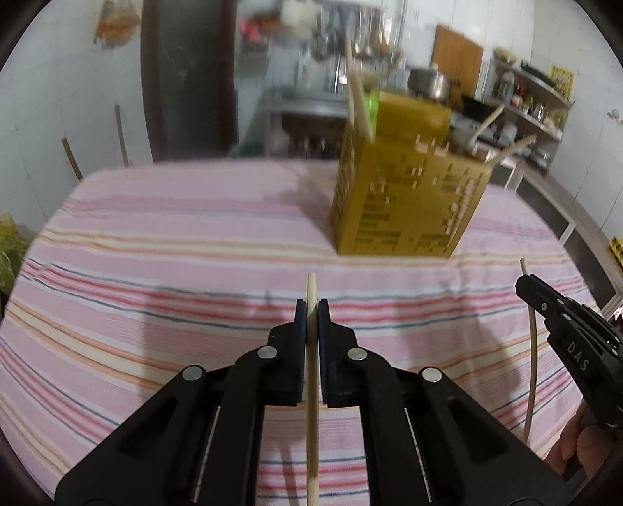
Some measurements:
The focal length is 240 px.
Between the spot at pixel (295, 52) and the yellow slotted utensil holder at (405, 194), the one more in the foreground is the yellow slotted utensil holder at (405, 194).
The bench at (155, 272) appears at a camera distance of 8.1 inches.
Between the spot at pixel (346, 144) and the spot at pixel (314, 373), the one closer to the camera is the spot at pixel (314, 373).
Seen from the camera, the spot at pixel (138, 339) lies at a depth of 6.1 inches.
The z-distance from the camera to the spot at pixel (213, 185) is 12.7 inches.
For the spot at pixel (337, 281) versus the spot at pixel (273, 213), closer to the camera is the spot at pixel (337, 281).
Going straight from the yellow slotted utensil holder at (405, 194) to the spot at pixel (346, 144) covers 3.0 inches.
Going straight from the spot at pixel (337, 281) to the bench at (155, 272) covers 7.2 inches.
